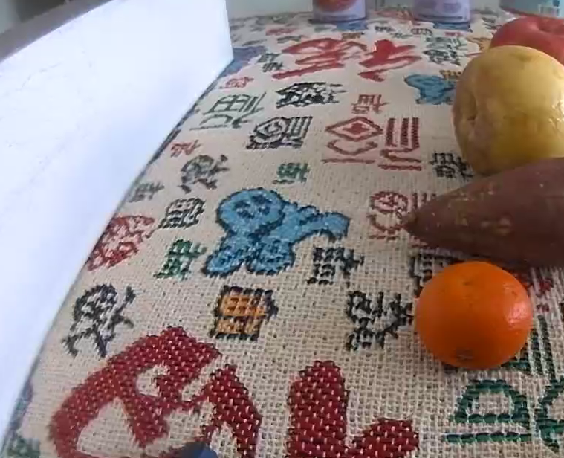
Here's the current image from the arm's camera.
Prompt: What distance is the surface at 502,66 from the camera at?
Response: 16.1 centimetres.

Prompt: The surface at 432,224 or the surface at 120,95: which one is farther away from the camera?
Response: The surface at 120,95.

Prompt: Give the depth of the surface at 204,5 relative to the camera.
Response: 33.1 centimetres.

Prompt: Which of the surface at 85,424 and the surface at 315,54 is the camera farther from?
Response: The surface at 315,54.

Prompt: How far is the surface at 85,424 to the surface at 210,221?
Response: 10.2 centimetres.

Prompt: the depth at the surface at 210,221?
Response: 20.4 centimetres.

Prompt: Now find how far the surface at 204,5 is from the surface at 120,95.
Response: 14.8 centimetres.

